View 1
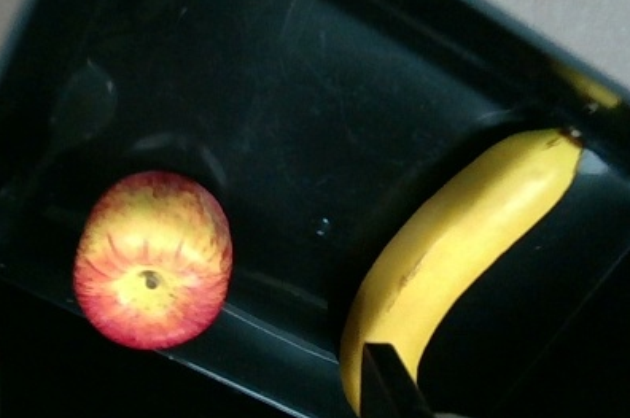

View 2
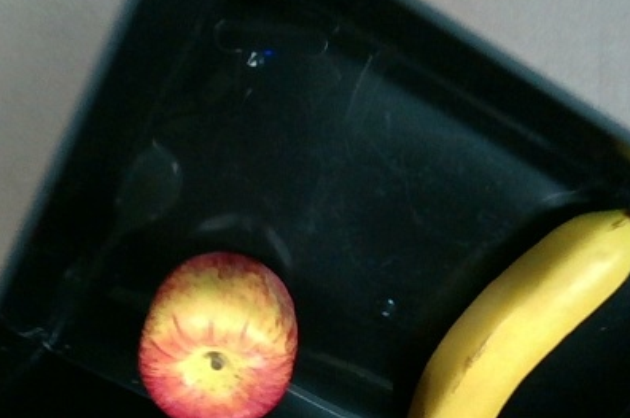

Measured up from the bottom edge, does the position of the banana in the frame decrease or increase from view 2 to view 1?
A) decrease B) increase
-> B
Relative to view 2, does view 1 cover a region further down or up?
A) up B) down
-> B
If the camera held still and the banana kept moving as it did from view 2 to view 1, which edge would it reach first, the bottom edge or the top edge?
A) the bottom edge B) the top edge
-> B
